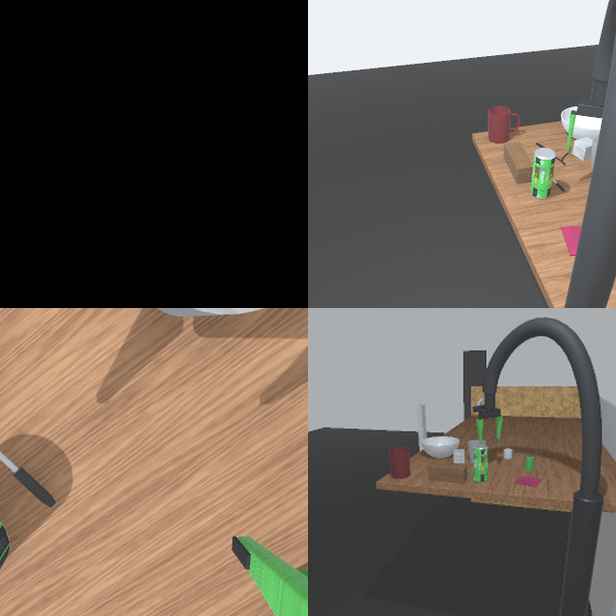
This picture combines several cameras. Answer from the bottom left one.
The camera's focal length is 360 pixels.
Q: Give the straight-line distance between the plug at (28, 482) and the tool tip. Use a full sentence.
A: The Euclidean distance from the gripper fingertips to the plug at (28, 482) is 11.9 centimeters.
